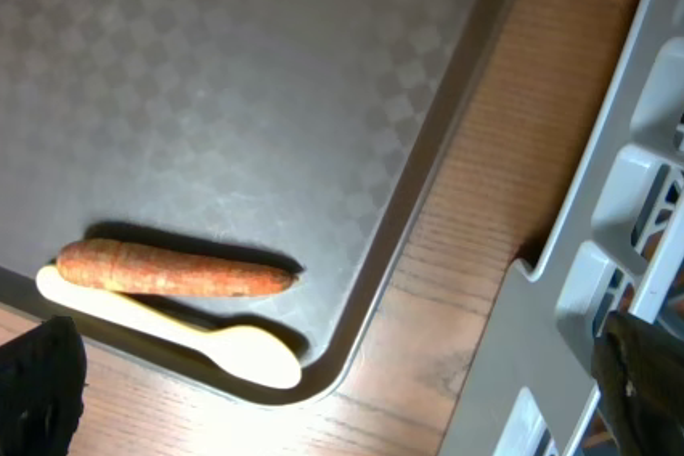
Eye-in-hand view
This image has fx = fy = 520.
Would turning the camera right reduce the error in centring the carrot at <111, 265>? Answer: No
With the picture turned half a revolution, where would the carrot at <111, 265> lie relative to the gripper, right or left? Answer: Right
